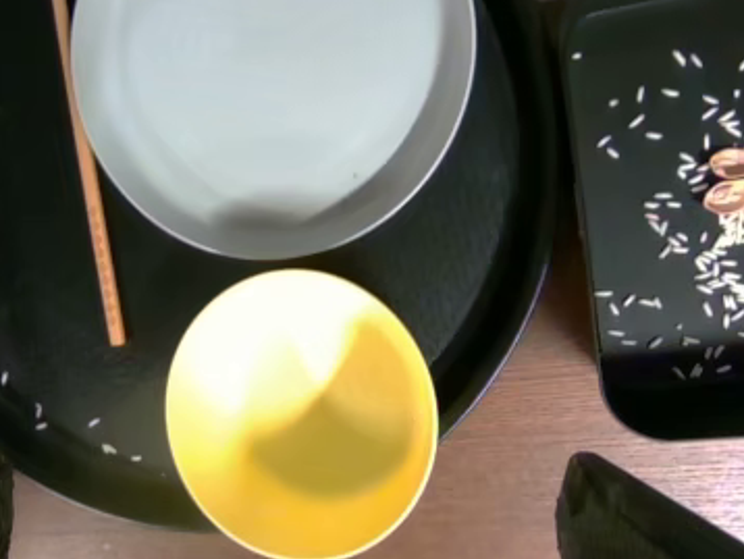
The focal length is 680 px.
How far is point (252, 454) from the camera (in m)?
0.320
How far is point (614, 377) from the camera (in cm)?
30.2
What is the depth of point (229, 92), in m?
0.328
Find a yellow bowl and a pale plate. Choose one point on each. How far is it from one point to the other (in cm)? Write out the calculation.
Yellow bowl: pixel (302, 414), depth ≈ 32.3 cm
Pale plate: pixel (275, 17), depth ≈ 31.9 cm
Offset across the image ≈ 18.9 cm
Depth offset = 32.3 - 31.9 = 0.4 cm
Distance = √(offset across the image² + depth offset²) = √(18.9² + 0.4²) = 18.9 cm
